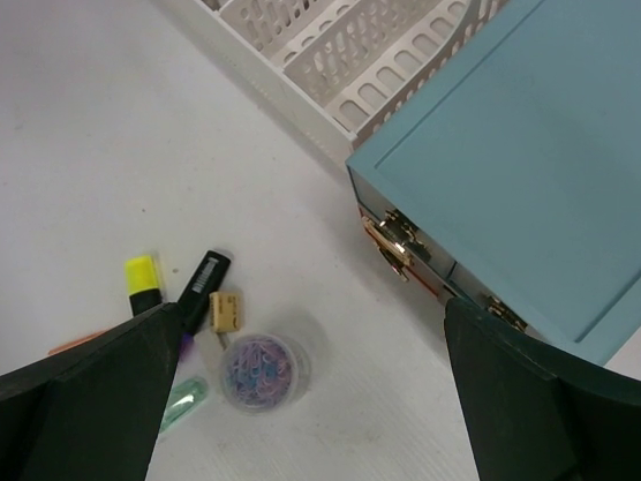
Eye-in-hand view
est. distance the spot at (105, 177) to the spot at (480, 1) (cm)	37
the spot at (82, 163) depth (from camera) (cm)	47
camera depth of the spot at (59, 393) (cm)	8
est. distance the spot at (82, 163) to the spot at (10, 113) (cm)	12
lens-to-spot at (105, 177) distance (cm)	46
distance from the spot at (126, 186) to the spot at (59, 393) (cm)	40
the spot at (126, 186) depth value (cm)	45
